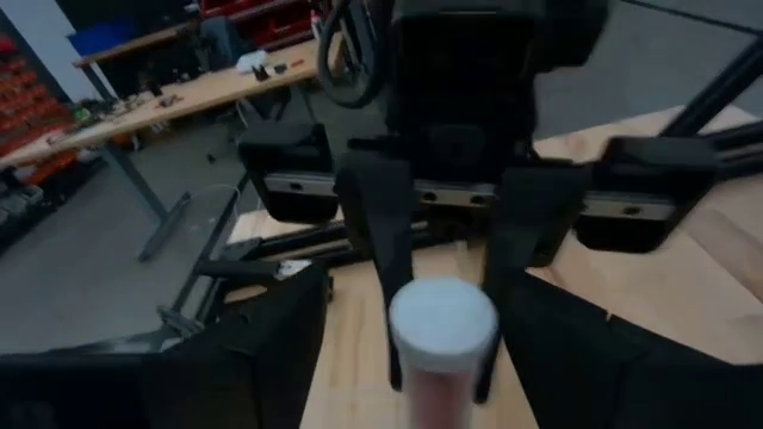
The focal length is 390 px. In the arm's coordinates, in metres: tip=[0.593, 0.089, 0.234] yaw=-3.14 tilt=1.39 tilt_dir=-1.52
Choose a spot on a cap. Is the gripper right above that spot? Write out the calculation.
Cap: at (441, 324)
Where the gripper would land: (420, 285)
Error right in the picture ≈ 0.004 m
Error up in the picture ≈ -0.013 m
Picture right, in the arm's axes = (cos(yaw), sin(yaw)) = (cos(-3.14), sin(-3.14)) = (-1.000, -0.002)
Picture up, in the arm's axes = (-sin(yaw), cos(yaw)) = (0.002, -1.000)
Move = error right · picture right + error up · picture up = 0.004 · (-1.000, -0.002) + (-0.013) · (0.002, -1.000) = (-0.004, 0.013) m
Target = tip + move = (0.593, 0.089) + (-0.004, 0.013) = (0.589, 0.102) m
Distance to move = √((-0.004)² + 0.013²) = 0.014 m
Lined up (within 0.02 m)? 0.014 < 0.02, so yes
